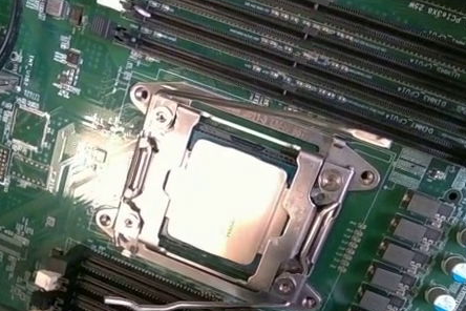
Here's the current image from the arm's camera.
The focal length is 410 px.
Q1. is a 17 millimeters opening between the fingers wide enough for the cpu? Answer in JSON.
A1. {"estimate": false}

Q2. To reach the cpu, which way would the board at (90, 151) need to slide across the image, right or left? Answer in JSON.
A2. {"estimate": "right"}

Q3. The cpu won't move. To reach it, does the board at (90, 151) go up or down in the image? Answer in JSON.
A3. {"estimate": "down"}

